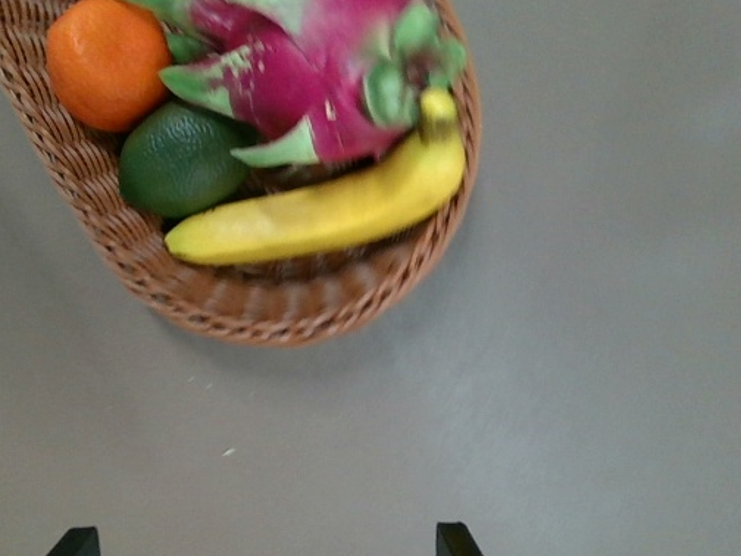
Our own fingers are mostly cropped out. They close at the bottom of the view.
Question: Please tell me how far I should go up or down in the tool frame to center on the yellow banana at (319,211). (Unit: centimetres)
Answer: up by 10.8

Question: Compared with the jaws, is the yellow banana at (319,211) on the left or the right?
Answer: right

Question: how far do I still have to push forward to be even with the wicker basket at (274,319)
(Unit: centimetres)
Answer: 18.4

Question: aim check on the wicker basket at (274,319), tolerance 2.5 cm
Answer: no

